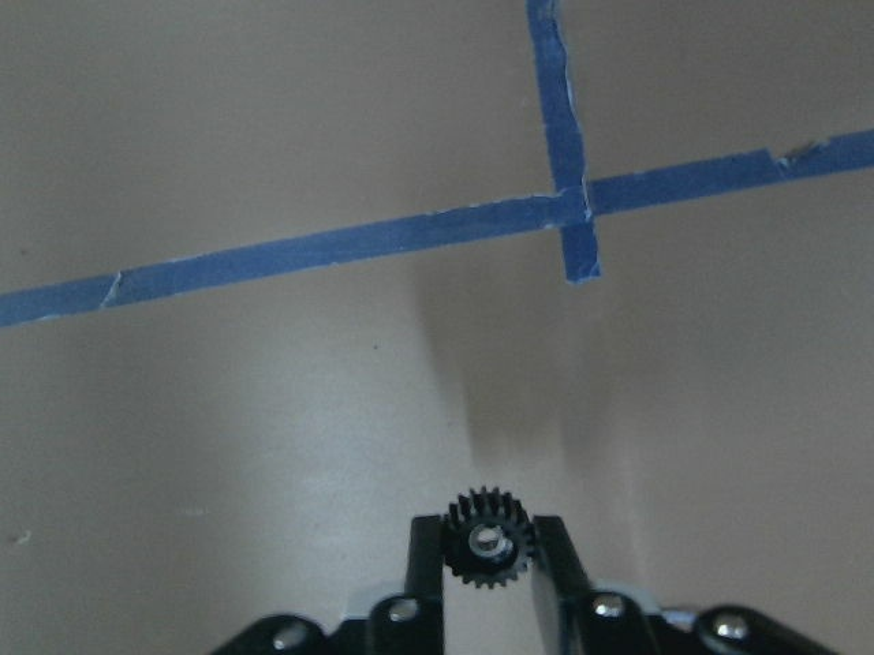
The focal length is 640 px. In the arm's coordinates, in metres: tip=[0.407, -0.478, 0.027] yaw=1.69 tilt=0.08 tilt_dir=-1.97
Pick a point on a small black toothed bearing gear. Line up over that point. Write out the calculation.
Small black toothed bearing gear: pixel (488, 542)
Where the gripper would land: (486, 556)
Offset right in the picture ≈ 0.001 m
Offset up in the picture ≈ 0.009 m
Picture right, in the arm's axes = (cos(yaw), sin(yaw)) = (cos(1.69), sin(1.69)) = (-0.119, 0.993)
Picture up, in the arm's axes = (-sin(yaw), cos(yaw)) = (-0.993, -0.119)
Move = offset right × picture right + offset up × picture up = 0.001 × (-0.119, 0.993) + 0.009 × (-0.993, -0.119) = (-0.009, 0.000) m
New position = tip + move = (0.407, -0.478) + (-0.009, 0.000) = (0.398, -0.478) m
Distance to move = √((-0.009)² + 0.000²) = 0.009 m
Lined up already (within 0.02 m)? 0.009 < 0.02, so yes
